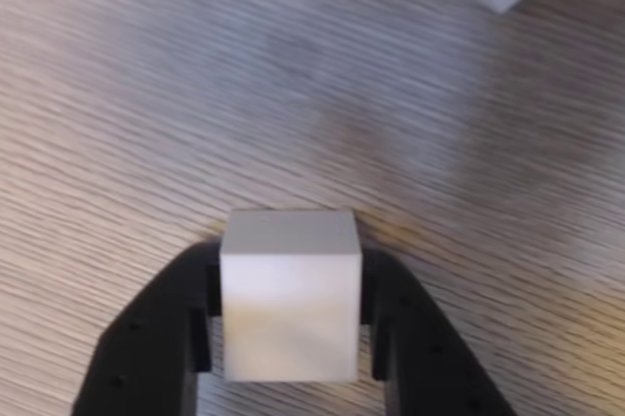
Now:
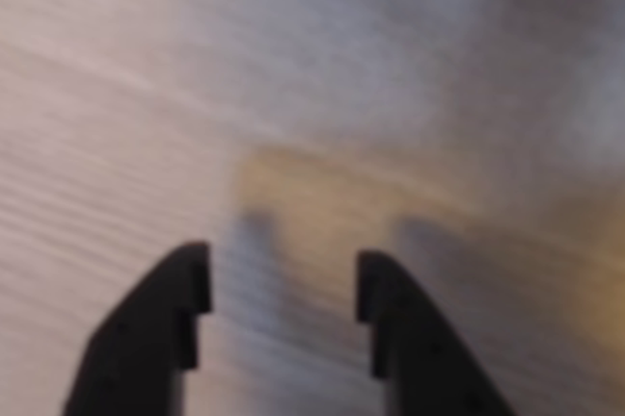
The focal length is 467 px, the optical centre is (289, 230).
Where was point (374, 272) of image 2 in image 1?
on the gripper
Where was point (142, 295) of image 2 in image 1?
on the gripper
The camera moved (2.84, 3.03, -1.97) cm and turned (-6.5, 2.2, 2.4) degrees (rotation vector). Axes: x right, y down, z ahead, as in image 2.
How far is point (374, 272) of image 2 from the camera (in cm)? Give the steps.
In image 1: it moves with the camera, so can't triangulate
Depth ≈ 11.4 cm
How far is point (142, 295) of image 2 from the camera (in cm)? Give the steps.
In image 1: it moves with the camera, so can't triangulate
Depth ≈ 10.5 cm
